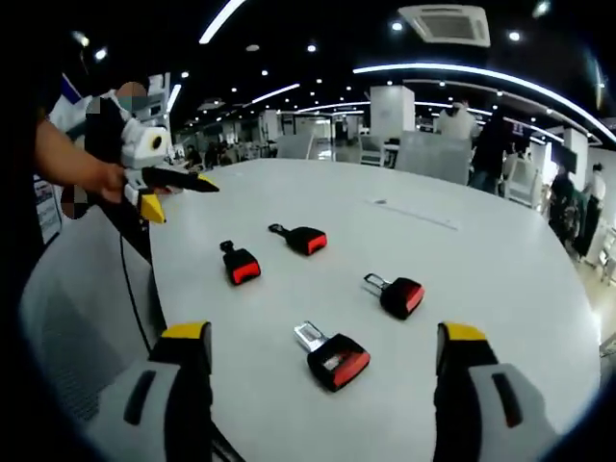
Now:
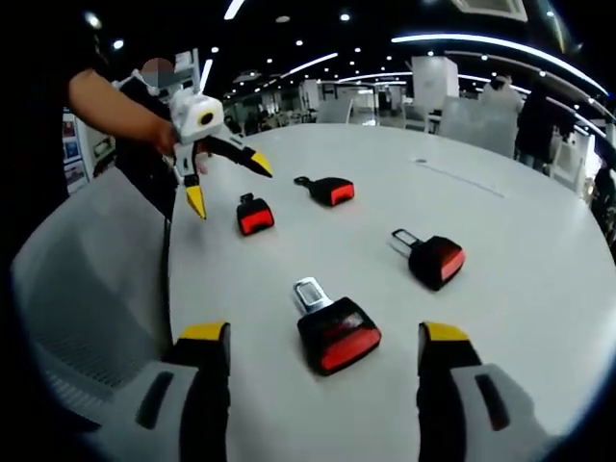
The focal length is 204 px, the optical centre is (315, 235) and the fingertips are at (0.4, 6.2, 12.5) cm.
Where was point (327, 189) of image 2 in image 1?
[303, 239]
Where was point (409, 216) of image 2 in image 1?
[375, 259]
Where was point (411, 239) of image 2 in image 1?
[380, 281]
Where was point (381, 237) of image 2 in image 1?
[355, 281]
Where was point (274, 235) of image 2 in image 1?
[262, 284]
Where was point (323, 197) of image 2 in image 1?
[300, 246]
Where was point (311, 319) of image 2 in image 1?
[318, 351]
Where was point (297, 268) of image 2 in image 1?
[290, 312]
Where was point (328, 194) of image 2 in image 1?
[305, 245]
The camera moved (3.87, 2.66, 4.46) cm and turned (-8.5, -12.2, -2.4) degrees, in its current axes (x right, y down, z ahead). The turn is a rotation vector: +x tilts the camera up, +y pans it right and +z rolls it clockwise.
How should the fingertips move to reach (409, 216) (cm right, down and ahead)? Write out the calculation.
Same point in image 1: (375, 259)
Lens distortion: too large to triangulate
Depth: about 26.9 cm
Right of the camera: about 13.5 cm
Down from the camera: about -2.8 cm
Offset = (right, down, depth) - fingertips = (13.5, -2.8, 26.9) - (0.4, 6.2, 12.5) = (13.1, -9.0, 14.4) cm
Would closing now pinch that exact spot? no
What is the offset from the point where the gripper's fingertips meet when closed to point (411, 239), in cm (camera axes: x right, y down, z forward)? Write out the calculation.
Same point in image 1: (380, 281)
Lens distortion: too large to triangulate
Depth: about 21.3 cm
Right of the camera: about 10.9 cm
Down from the camera: about 0.4 cm
Offset = (right, down, depth) - fingertips = (10.9, 0.4, 21.3) - (0.4, 6.2, 12.5) = (10.5, -5.8, 8.8) cm
Would closing now pinch that exact spot? no
